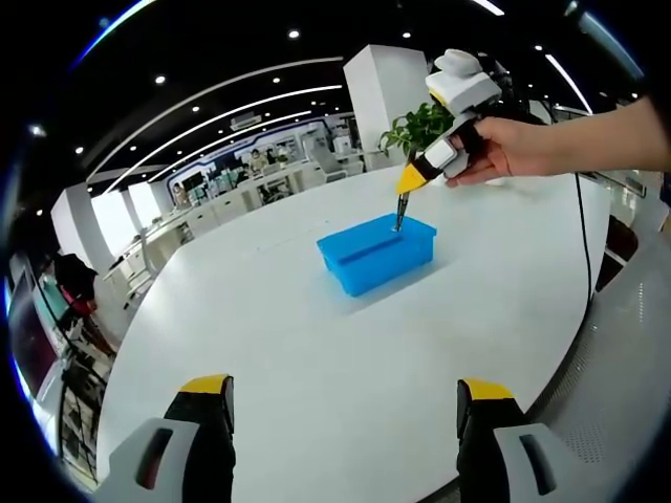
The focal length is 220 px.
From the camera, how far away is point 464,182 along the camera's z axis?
0.23m

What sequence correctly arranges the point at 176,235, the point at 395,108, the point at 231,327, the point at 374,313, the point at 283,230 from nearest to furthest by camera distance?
1. the point at 374,313
2. the point at 231,327
3. the point at 283,230
4. the point at 395,108
5. the point at 176,235

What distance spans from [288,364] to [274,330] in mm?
69

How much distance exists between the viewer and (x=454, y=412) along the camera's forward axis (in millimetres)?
153

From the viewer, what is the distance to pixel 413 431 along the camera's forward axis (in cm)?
15.0

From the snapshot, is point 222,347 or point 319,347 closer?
point 319,347

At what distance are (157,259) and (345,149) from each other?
10.580ft

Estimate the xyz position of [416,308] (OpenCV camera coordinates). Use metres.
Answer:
(0.090, 0.049, 0.272)

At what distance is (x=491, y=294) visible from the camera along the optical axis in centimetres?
25.3

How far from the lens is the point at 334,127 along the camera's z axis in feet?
15.67

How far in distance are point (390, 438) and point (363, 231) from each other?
1.085ft

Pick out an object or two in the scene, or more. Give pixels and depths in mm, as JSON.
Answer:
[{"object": "container", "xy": [367, 268], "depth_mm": 300}]

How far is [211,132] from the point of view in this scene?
11.970 feet

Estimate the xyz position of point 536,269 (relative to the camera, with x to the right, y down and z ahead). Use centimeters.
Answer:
(30.6, -0.1, 26.1)

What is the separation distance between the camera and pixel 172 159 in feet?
12.10

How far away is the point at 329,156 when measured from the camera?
2478 millimetres

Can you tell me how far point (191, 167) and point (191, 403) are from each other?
6217mm

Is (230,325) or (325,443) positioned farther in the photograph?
(230,325)
